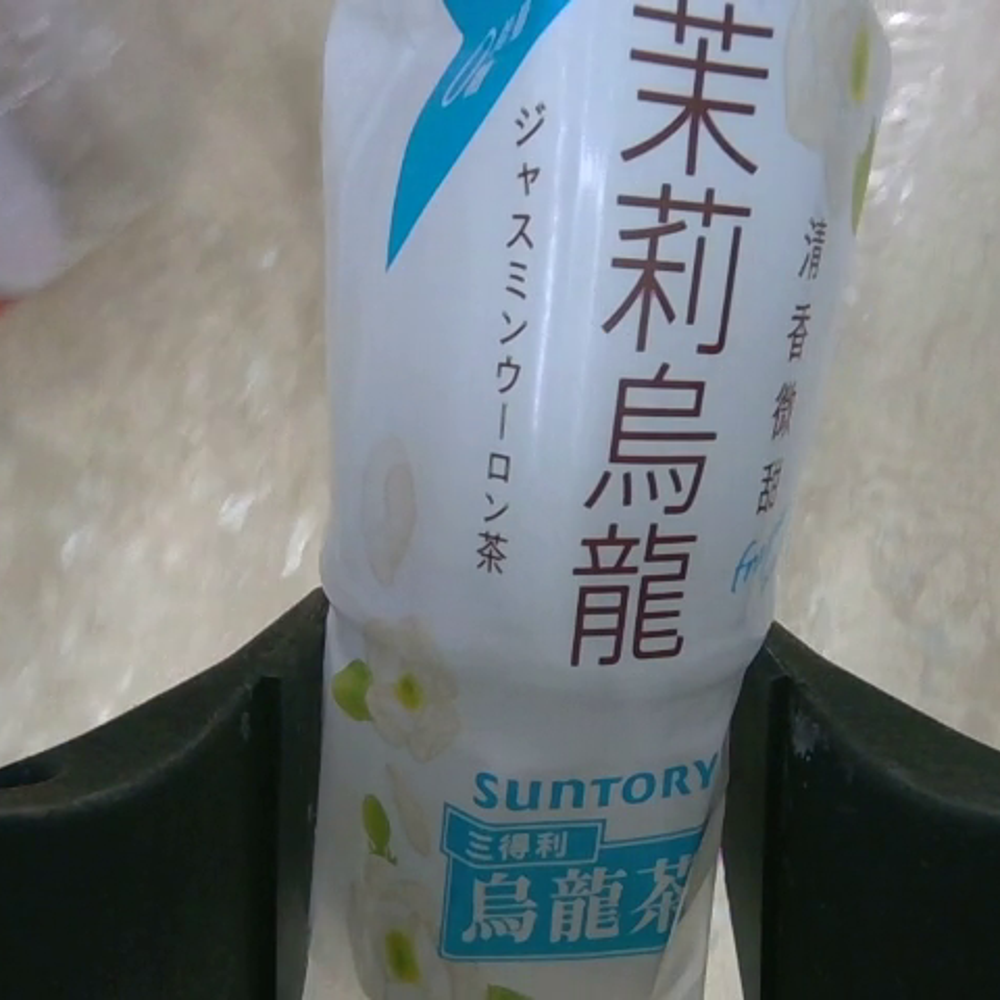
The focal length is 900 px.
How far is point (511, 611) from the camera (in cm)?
8.4
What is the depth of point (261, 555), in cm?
19.2
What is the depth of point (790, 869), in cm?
9.2
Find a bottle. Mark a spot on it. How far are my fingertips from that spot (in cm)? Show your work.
Where the fingertips would meet: pixel (526, 608), depth ≈ 15.0 cm
Bottle: pixel (594, 157), depth ≈ 7.2 cm
Ahead = object depth - fingertip depth = 7.2 - 15.0 = -7.8 cm
Right of the fingertips ≈ 0.6 cm
Down from the fingertips ≈ -4.4 cm
Total distance = √(ahead² + right² + down²) = √((-7.8)² + 0.6² + (-4.4)²) = 9.0 cm
